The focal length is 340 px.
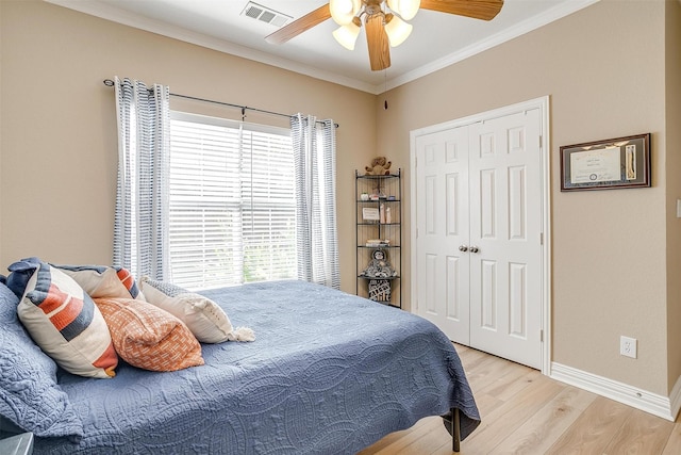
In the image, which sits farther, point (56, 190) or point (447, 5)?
point (56, 190)

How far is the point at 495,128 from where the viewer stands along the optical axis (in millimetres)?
3041

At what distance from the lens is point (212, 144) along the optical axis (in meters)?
3.04

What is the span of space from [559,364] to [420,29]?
2.91 metres

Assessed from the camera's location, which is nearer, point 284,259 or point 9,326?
point 9,326

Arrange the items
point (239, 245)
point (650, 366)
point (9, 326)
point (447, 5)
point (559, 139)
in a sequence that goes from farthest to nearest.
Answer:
point (239, 245) → point (559, 139) → point (650, 366) → point (447, 5) → point (9, 326)

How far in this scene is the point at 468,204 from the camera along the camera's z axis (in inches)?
128

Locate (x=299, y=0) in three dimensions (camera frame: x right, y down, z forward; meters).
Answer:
(-0.30, -1.64, 2.49)

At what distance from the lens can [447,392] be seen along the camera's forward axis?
1757mm

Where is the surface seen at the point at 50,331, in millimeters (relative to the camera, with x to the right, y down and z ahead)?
(-907, 326, 1079)

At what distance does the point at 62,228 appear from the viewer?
7.90ft

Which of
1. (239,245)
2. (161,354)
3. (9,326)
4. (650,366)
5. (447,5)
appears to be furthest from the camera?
(239,245)

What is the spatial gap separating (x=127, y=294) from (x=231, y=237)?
1626mm

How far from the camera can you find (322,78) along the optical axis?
3.70 meters

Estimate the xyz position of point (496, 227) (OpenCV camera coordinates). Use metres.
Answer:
(1.38, 0.00, 3.06)

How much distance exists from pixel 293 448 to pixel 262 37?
3.09m

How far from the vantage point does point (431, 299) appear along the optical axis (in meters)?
3.66

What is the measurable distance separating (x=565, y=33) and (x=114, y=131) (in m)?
3.47

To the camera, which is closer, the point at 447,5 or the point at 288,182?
the point at 447,5

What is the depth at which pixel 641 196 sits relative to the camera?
2248mm

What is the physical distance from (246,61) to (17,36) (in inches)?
62.6

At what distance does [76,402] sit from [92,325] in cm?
25

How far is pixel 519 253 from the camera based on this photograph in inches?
114
